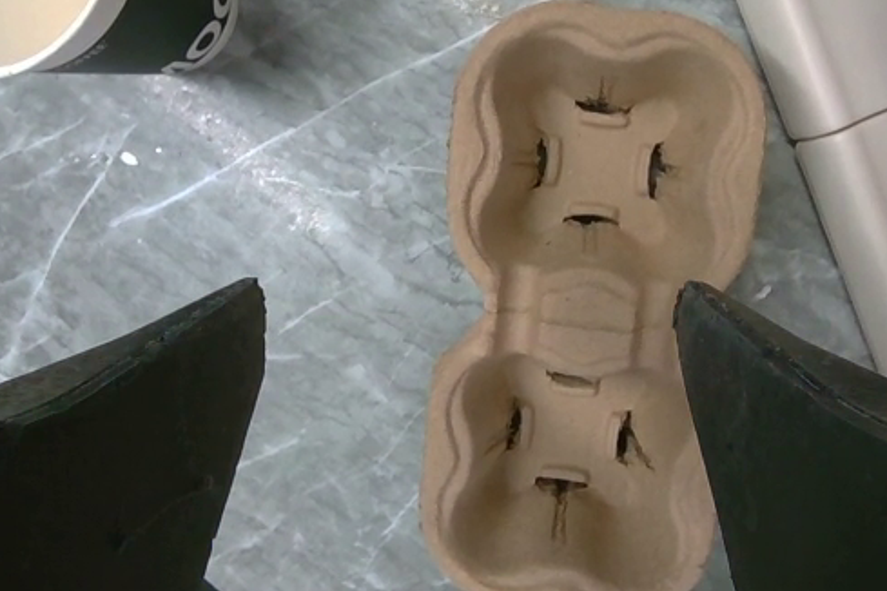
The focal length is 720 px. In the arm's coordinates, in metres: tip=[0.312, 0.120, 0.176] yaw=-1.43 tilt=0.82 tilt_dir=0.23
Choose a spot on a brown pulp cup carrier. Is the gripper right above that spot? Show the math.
Brown pulp cup carrier: pixel (610, 124)
Where the gripper would land: (512, 243)
Gap right in the picture ≈ 0.037 m
Gap up in the picture ≈ 0.044 m
Picture right, in the arm's axes = (cos(yaw), sin(yaw)) = (cos(-1.43), sin(-1.43)) = (0.140, -0.990)
Picture up, in the arm's axes = (-sin(yaw), cos(yaw)) = (0.990, 0.140)
Move = gap right × picture right + gap up × picture up = 0.037 × (0.140, -0.990) + 0.044 × (0.990, 0.140) = (0.049, -0.030) m
Target = tip + move = (0.312, 0.120) + (0.049, -0.030) = (0.361, 0.090) m
Length of the move = √(0.049² + (-0.030)²) = 0.057 m
Lined up (within 0.02 m)? 0.057 ≥ 0.02, so no
